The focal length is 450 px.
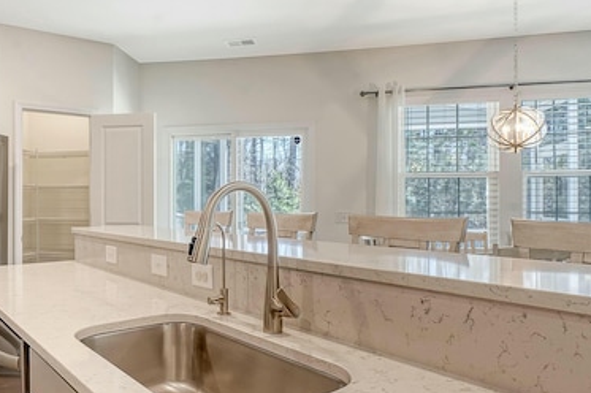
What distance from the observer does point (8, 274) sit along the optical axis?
187 centimetres

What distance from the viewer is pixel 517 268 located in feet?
3.71

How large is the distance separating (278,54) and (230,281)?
3932mm

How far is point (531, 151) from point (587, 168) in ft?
1.53

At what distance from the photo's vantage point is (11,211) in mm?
3530

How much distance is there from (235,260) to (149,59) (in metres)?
4.10

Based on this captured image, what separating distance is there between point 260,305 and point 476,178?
3.94 metres

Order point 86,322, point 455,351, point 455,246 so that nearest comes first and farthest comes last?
point 455,351
point 86,322
point 455,246

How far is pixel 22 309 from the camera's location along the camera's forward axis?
1.28 m

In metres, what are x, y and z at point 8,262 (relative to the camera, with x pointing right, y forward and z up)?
(-2.35, 3.38, -0.54)

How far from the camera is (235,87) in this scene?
4.95m

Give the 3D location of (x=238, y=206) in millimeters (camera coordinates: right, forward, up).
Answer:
(-657, 5015, -118)

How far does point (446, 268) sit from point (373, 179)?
3.76 metres

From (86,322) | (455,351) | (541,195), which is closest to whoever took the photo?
(455,351)

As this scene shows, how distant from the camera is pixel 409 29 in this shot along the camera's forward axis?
14.3ft

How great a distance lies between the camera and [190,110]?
196 inches

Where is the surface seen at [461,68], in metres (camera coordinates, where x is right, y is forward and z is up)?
(1.56, 4.76, 1.23)

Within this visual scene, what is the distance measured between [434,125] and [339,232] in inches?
55.5

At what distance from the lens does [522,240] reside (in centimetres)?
153

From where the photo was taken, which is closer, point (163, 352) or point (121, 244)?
point (163, 352)

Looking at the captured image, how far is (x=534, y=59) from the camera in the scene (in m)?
4.69

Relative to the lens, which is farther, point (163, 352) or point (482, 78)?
point (482, 78)

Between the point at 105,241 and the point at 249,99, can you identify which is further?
the point at 249,99
